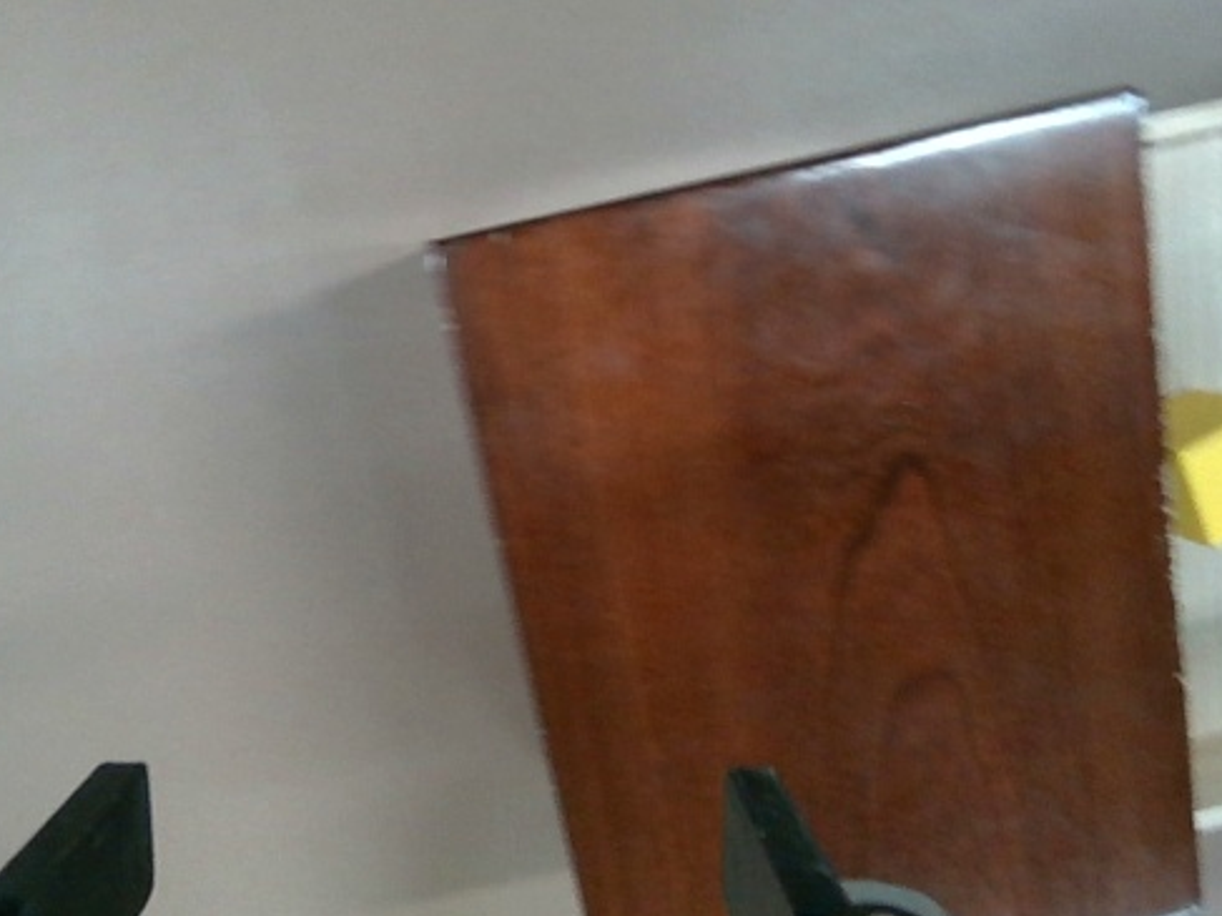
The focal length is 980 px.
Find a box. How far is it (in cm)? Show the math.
Location: (844, 593)
Endpoints: (522, 642), (1160, 505)
Apparent size = √((1160 − 522)² + (642 − 505)²) = 653 px
Actual size ≈ 25.3 cm
Depth = focal length × actual size / apparent size = 980 × 25.3 / 653 = 38.0 cm
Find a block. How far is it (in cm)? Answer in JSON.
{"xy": [1220, 465], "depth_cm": 43.1}
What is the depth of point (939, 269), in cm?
35.2
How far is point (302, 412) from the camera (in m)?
0.57
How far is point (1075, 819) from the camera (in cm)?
40.1
